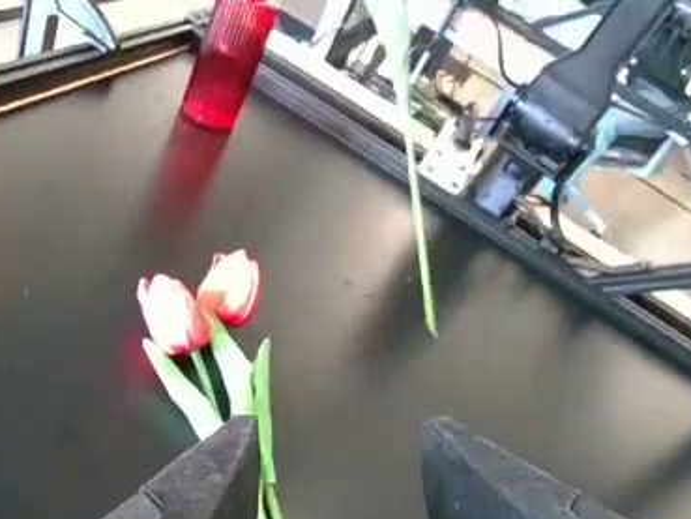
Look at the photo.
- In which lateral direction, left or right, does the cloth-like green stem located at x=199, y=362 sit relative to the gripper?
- Left, no doubt.
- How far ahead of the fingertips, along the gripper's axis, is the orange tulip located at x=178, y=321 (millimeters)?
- 219 mm or so.
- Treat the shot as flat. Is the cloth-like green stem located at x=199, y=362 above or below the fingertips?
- The cloth-like green stem located at x=199, y=362 appears above the fingertips in the shot.
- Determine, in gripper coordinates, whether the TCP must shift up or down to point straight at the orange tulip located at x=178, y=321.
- You'd move down.
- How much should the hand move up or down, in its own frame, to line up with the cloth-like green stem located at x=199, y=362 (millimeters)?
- You'd move 73 mm down.
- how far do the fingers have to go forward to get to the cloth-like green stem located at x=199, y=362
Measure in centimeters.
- Looks like 22.3 cm.
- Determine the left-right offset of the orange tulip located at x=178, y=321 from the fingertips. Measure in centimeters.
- 7.3 cm to the left.
